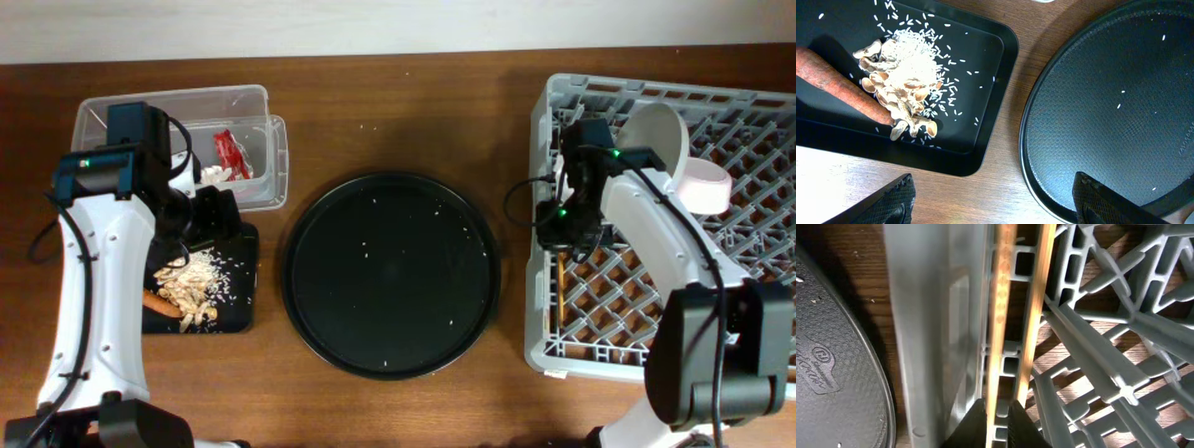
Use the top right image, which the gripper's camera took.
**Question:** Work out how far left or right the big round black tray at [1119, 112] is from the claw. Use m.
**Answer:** right by 0.183 meters

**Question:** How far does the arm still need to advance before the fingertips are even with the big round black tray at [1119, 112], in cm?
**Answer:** around 19.5 centimeters

